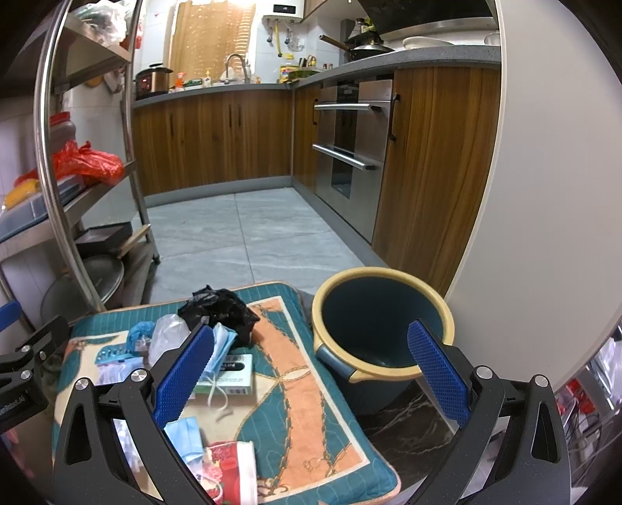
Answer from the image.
### Camera-to-round plastic bin @ x=383, y=322 range? Use cm. Roughly is fine. Reply in plain English.
The scene depth at the round plastic bin @ x=383, y=322 is 54 cm.

### how far away is the teal quilted cushion mat @ x=311, y=420 from the spot at pixel x=157, y=196
Use cm. Roughly is fine. Reply in plain English.
Straight-line distance, the spot at pixel x=157, y=196 to the teal quilted cushion mat @ x=311, y=420: 174 cm.

### Give me the depth of the teal quilted cushion mat @ x=311, y=420. Use cm. Roughly is fine. Reply in plain English.
The range from the camera to the teal quilted cushion mat @ x=311, y=420 is 26 cm.

### closer to camera: the spot at pixel x=370, y=328 or the spot at pixel x=283, y=174? Reply in plain English.
Out of the spot at pixel x=370, y=328 and the spot at pixel x=283, y=174, closest to the camera is the spot at pixel x=370, y=328.

### Determine whether the spot at pixel x=210, y=270 is positioned at a distance of less than 170 cm from the camera.
yes

### If I'm looking through this camera, how far away is the spot at pixel x=296, y=211? Use cm. Roughly is fine. Reply in plain English.
From the viewpoint of this photo, the spot at pixel x=296, y=211 is 141 cm away.

### Is it the spot at pixel x=231, y=421 or the spot at pixel x=157, y=196 that's closer to the camera? Reply in plain English.
Looking at the spot at pixel x=231, y=421 and the spot at pixel x=157, y=196, what sits nearer the lens is the spot at pixel x=231, y=421.

